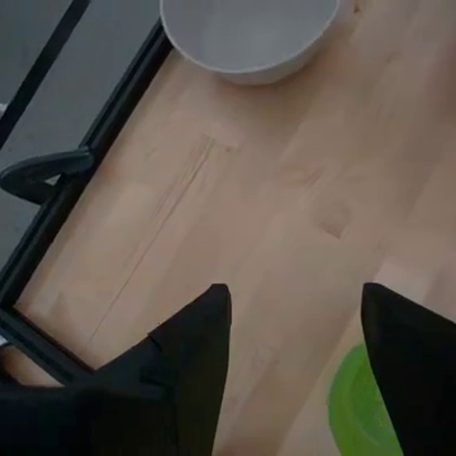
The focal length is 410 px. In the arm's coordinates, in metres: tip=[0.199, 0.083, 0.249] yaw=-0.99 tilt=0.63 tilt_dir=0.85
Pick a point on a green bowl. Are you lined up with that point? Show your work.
Green bowl: at (364, 432)
Spot straight below the gripper: (333, 328)
Offset right in the picture ≈ 0.022 m
Offset up in the picture ≈ -0.084 m
Picture right, in the arm's axes = (cos(yaw), sin(yaw)) = (cos(-0.99), sin(-0.99)) = (0.549, -0.836)
Picture up, in the arm's axes = (-sin(yaw), cos(yaw)) = (0.836, 0.549)
Move = offset right × picture right + offset up × picture up = 0.022 × (0.549, -0.836) + (-0.084) × (0.836, 0.549) = (-0.058, -0.065) m
New position = tip + move = (0.199, 0.083) + (-0.058, -0.065) = (0.141, 0.018) m
Distance to move = √((-0.058)² + (-0.065)²) = 0.087 m
Lined up (within 0.02 m)? 0.087 ≥ 0.02, so no
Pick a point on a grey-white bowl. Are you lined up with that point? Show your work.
Grey-white bowl: at (248, 38)
Spot straight below the gripper: (333, 328)
Offset right in the picture ≈ -0.074 m
Offset up in the picture ≈ 0.299 m
Picture right, in the arm's axes = (cos(yaw), sin(yaw)) = (cos(-0.99), sin(-0.99)) = (0.549, -0.836)
Picture up, in the arm's axes = (-sin(yaw), cos(yaw)) = (0.836, 0.549)
Move = offset right × picture right + offset up × picture up = -0.074 × (0.549, -0.836) + 0.299 × (0.836, 0.549) = (0.209, 0.226) m
New position = tip + move = (0.199, 0.083) + (0.209, 0.226) = (0.408, 0.309) m
Distance to move = √(0.209² + 0.226²) = 0.308 m
Lined up (within 0.02 m)? 0.308 ≥ 0.02, so no
